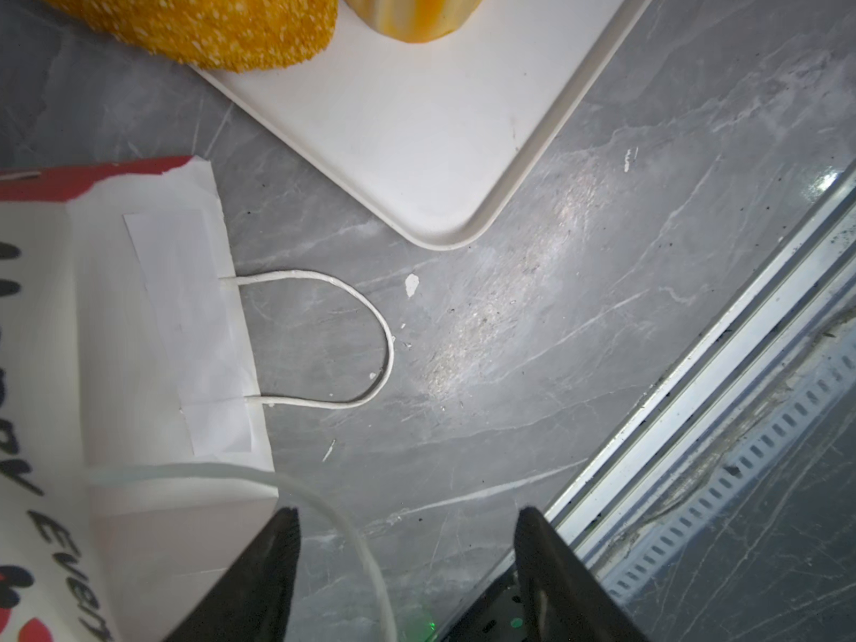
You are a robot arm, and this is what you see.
Give me the side offset to the white tray @ (426, 125), measured from the fingertips. Measure in millimetres.
Answer:
right by 11 millimetres
